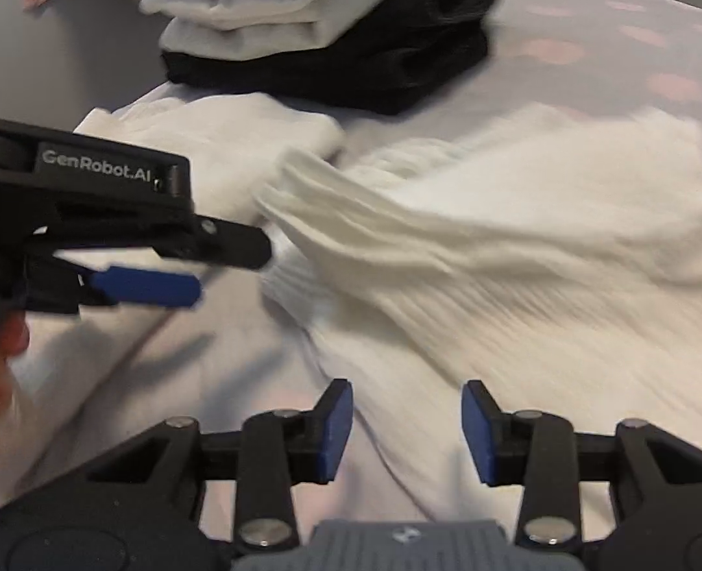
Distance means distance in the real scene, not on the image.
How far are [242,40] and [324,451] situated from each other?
1.309ft

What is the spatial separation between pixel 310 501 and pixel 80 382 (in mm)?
137

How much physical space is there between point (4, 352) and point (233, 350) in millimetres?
124

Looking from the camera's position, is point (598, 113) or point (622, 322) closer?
point (622, 322)

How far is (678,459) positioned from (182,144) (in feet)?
1.193

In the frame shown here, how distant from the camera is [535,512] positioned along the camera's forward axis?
0.199 feet

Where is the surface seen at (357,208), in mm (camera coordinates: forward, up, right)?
(196, 31, 3)

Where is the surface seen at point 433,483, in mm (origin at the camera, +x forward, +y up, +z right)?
(190, -83, 33)

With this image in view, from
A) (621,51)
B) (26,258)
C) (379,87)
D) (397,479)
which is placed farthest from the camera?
(621,51)

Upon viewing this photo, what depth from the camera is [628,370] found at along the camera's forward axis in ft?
0.636

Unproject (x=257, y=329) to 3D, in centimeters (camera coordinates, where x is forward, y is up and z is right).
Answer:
(26.3, -2.4, -5.2)

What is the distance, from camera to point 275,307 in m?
0.272

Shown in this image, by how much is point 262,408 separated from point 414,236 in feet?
0.364

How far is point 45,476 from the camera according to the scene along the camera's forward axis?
0.213 metres

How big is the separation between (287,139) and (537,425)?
0.281 m

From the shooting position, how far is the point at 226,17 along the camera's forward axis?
1.166 ft

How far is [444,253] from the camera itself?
0.645 ft

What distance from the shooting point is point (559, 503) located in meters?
0.062

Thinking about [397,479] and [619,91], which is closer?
[397,479]

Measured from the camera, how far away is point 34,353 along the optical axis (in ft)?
0.726

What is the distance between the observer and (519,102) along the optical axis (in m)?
0.390

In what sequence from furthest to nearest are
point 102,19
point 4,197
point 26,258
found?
point 102,19, point 26,258, point 4,197

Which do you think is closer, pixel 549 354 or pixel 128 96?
pixel 549 354
